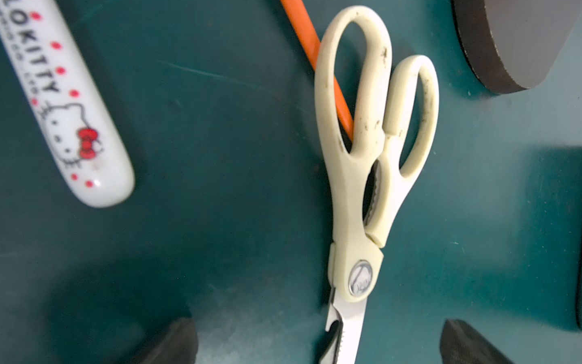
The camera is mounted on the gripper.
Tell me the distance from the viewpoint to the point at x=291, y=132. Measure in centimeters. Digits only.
11
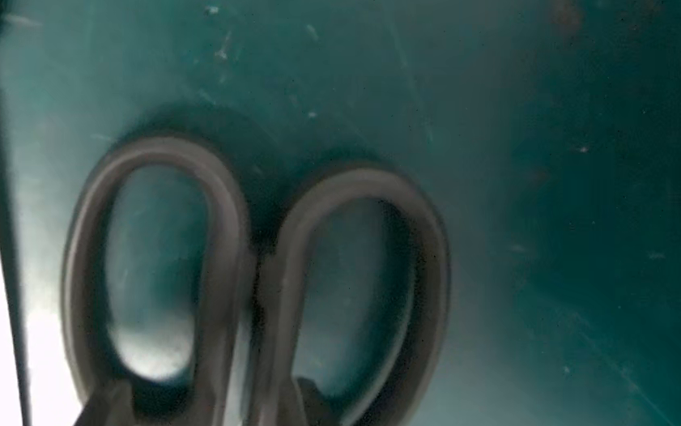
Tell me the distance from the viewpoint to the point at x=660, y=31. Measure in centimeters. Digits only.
13
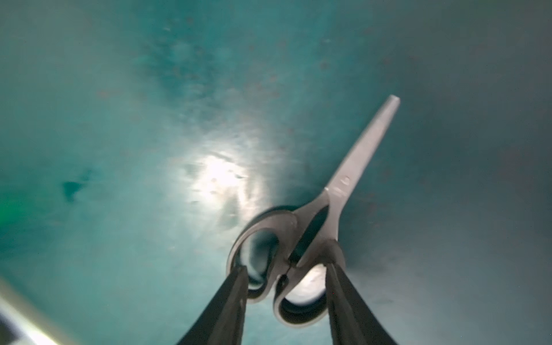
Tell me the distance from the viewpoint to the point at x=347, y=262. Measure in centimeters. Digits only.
10
